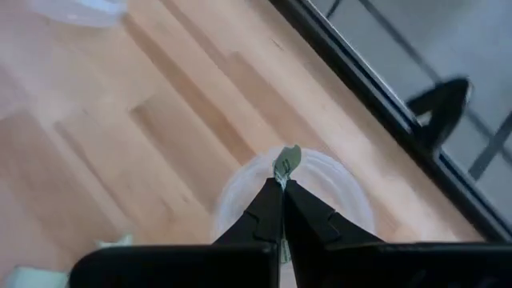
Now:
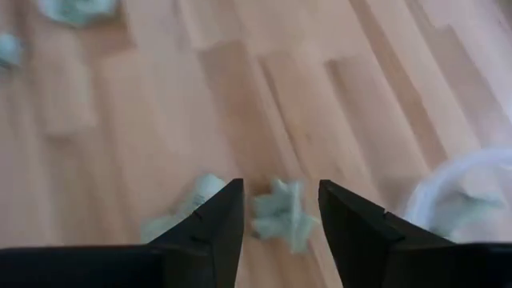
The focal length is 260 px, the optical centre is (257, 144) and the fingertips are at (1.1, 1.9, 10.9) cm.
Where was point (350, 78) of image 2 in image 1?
[159, 119]
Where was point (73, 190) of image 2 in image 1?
out of view
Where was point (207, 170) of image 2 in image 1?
[19, 264]
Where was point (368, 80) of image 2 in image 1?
[176, 115]
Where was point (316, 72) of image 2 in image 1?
[123, 123]
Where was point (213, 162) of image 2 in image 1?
[25, 250]
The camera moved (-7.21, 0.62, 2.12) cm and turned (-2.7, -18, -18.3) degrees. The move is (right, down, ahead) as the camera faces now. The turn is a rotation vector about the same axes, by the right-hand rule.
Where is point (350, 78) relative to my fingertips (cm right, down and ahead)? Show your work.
In image 1: (159, 119)
Lens distortion: small
Without the rotation = (159, 119) rotated by (2.7, 18, 18.3) degrees = (257, 93)
Disparity in x = 257 - 350 = -93 px
Pixels from centre = 257 - 257 = 0 px
Depth = (focal length * move right - pixels from centre * move ahead) / disparity = (260 * (-7.21) - 0 * 2.12) / (-93) = (-1874.6 - 0) / (-93) = -1874.6 / (-93) = 20.2 cm
Right of the camera = (x - centre x) * depth / focal length = (350 - 257) * 20.2 / 260 = 7.2 cm
Down from the camera = (y - centre y) * depth / focal length = (78 - 144) * 20.2 / 260 = -5.1 cm
Offset = (right, down, depth) - fingertips = (7.2, -5.1, 20.2) - (1.1, 1.9, 10.9) = (6.1, -7.0, 9.3) cm
Between the fingers? no
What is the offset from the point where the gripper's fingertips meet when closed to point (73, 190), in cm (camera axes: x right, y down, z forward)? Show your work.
In image 1: out of view, so can't triangulate
Depth by eye ≈ 18.1 cm
Right of the camera ≈ -13.0 cm
Down from the camera ≈ 3.2 cm
Offset = (right, down, depth) - fingertips = (-13.0, 3.2, 18.1) - (1.1, 1.9, 10.9) = (-14.1, 1.3, 7.2) cm
Between the fingers? no
